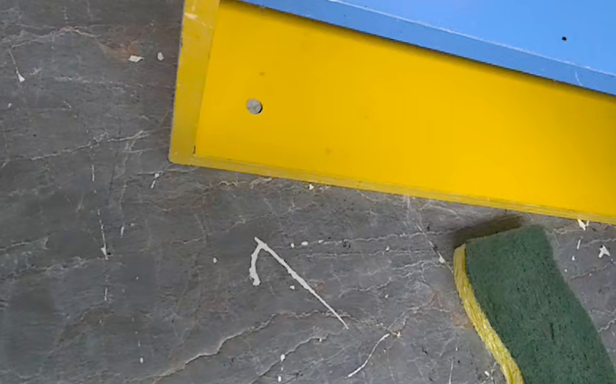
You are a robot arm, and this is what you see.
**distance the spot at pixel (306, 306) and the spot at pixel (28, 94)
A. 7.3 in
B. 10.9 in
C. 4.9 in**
A. 7.3 in

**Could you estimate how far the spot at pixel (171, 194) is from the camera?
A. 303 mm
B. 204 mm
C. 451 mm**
A. 303 mm

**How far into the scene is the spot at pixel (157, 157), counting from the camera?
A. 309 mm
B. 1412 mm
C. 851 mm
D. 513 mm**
A. 309 mm

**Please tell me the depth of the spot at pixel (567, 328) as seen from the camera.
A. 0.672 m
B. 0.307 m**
B. 0.307 m

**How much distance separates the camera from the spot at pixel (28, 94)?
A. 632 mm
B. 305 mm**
B. 305 mm

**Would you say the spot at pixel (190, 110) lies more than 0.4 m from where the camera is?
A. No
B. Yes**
A. No

